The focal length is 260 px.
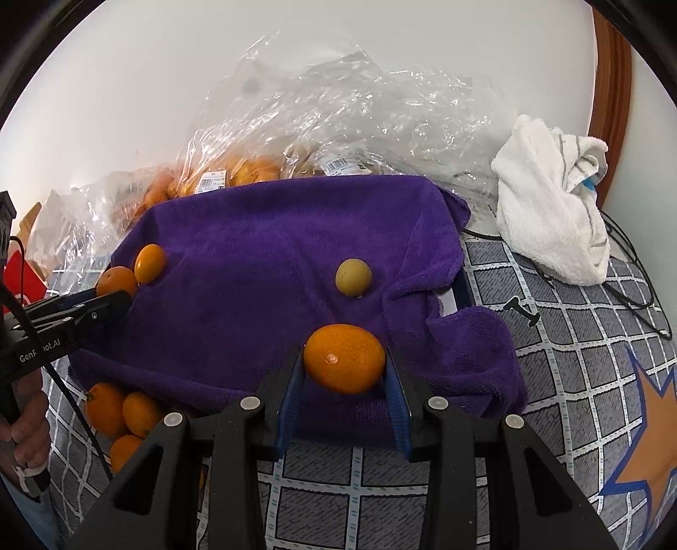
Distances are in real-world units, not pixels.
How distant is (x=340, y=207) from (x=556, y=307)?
0.21 metres

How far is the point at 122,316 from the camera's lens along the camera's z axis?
0.14 meters

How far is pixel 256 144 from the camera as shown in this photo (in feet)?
1.01

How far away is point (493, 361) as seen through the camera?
0.11 m

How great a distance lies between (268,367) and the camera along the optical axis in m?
0.15

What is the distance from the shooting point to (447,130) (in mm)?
266

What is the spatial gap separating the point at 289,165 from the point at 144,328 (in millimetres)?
237

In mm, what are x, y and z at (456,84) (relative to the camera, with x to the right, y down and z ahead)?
(118, -215, 192)

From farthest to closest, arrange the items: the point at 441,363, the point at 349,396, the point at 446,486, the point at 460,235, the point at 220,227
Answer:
the point at 220,227
the point at 460,235
the point at 441,363
the point at 349,396
the point at 446,486

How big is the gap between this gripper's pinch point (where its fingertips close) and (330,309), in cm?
4.9

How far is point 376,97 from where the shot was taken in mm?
253

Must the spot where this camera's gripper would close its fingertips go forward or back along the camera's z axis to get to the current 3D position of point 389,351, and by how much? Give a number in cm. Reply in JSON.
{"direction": "back", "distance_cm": 1.9}

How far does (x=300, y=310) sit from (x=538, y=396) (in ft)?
0.56

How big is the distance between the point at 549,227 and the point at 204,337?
0.28 metres

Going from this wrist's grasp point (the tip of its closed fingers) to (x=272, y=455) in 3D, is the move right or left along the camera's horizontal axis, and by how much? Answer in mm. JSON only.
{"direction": "left", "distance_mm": 22}

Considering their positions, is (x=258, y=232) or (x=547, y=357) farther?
(x=258, y=232)

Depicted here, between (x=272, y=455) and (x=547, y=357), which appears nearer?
(x=272, y=455)

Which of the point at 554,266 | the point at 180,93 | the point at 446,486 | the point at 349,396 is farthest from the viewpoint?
the point at 180,93

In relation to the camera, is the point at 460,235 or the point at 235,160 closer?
the point at 460,235

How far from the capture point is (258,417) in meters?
0.07

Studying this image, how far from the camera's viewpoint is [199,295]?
0.634ft

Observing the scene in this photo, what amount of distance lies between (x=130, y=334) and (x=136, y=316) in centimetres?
2.0

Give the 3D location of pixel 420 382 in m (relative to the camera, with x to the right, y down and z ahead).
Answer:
(0.028, 0.035, 0.089)

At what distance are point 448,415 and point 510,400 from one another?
5.7cm

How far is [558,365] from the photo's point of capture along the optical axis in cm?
12.2

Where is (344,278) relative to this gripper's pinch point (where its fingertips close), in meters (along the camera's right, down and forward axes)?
(-0.001, -0.043, 0.043)

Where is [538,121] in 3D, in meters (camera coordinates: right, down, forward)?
(0.214, -0.185, 0.181)
